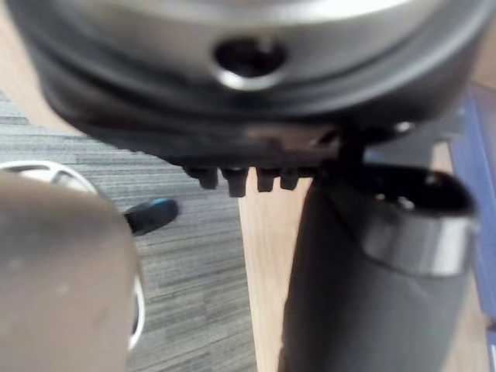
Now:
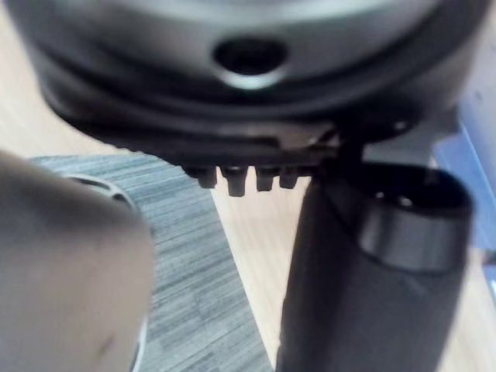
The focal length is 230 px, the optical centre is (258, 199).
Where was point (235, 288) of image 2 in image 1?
[241, 296]
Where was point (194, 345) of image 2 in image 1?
[195, 341]
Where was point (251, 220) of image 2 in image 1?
[272, 237]
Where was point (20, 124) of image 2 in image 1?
hidden
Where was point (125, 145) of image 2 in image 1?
on the gripper
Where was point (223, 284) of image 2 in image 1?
[232, 290]
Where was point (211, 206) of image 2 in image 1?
[237, 215]
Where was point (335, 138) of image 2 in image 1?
on the gripper
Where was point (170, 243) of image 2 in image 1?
[194, 241]
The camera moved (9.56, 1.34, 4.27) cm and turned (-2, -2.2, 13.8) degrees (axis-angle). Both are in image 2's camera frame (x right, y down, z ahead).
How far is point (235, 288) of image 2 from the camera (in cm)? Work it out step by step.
In image 1: (241, 296)
Lens distortion: small
Corrected for the turn = (241, 296) rotated by (2, 2.2, -13.8) degrees = (272, 287)
Disparity in x = 272 - 235 = 37 px
Pixels from centre = 272 - 258 = 14 px
Depth = (focal length * move right - pixels from centre * move ahead) / disparity = (230 * 9.56 - 14 * 4.27) / 37 = (2198.8 - 59.78) / 37 = 2139.02 / 37 = 57.8 cm
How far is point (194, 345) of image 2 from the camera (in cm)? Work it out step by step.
In image 1: (195, 341)
Lens distortion: small
Corrected for the turn = (195, 341) rotated by (2, 2.2, -13.8) degrees = (239, 339)
Disparity in x = 239 - 194 = 45 px
Pixels from centre = 239 - 258 = -19 px
Depth = (focal length * move right - pixels from centre * move ahead) / disparity = (230 * 9.56 - (-19) * 4.27) / 45 = (2198.8 - (-81.13)) / 45 = 2279.93 / 45 = 50.7 cm
